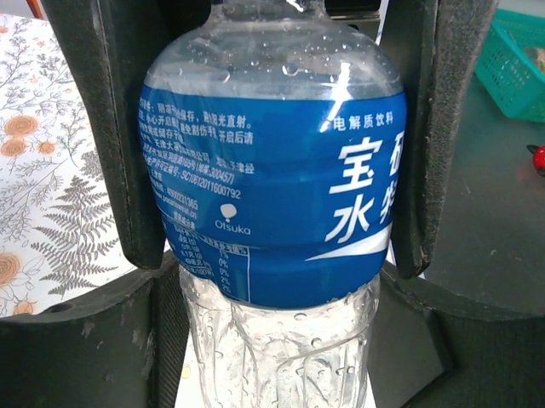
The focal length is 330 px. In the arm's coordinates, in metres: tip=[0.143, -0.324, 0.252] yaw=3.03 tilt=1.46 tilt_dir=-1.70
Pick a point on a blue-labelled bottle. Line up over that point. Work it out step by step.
Blue-labelled bottle: pixel (273, 112)
Where the gripper would land: (272, 246)
Gap right in the picture ≈ -0.014 m
Gap up in the picture ≈ -0.021 m (measured parallel to the ground, though from here the point appears above the landing spot)
Picture right, in the arm's axes = (cos(yaw), sin(yaw)) = (cos(3.03), sin(3.03)) = (-0.994, 0.111)
Picture up, in the arm's axes = (-sin(yaw), cos(yaw)) = (-0.111, -0.994)
Move = gap right × picture right + gap up × picture up = -0.014 × (-0.994, 0.111) + (-0.021) × (-0.111, -0.994) = (0.016, 0.019) m
Goal = tip + move = (0.143, -0.324) + (0.016, 0.019) = (0.159, -0.305) m
Distance to move = √(0.016² + 0.019²) = 0.025 m
Lined up already (within 0.02 m)? 0.025 ≥ 0.02, so no
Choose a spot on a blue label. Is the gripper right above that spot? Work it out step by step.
Blue label: pixel (275, 190)
Where the gripper would land: (272, 246)
Gap right in the picture ≈ -0.012 m
Gap up in the picture ≈ -0.030 m (measured parallel to the ground, though from here the point appears above the landing spot)
Picture right, in the arm's axes = (cos(yaw), sin(yaw)) = (cos(3.03), sin(3.03)) = (-0.994, 0.111)
Picture up, in the arm's axes = (-sin(yaw), cos(yaw)) = (-0.111, -0.994)
Move = gap right × picture right + gap up × picture up = -0.012 × (-0.994, 0.111) + (-0.030) × (-0.111, -0.994) = (0.015, 0.028) m
Goal = tip + move = (0.143, -0.324) + (0.015, 0.028) = (0.158, -0.296) m
Distance to move = √(0.015² + 0.028²) = 0.032 m
Lined up (within 0.02 m)? 0.032 ≥ 0.02, so no
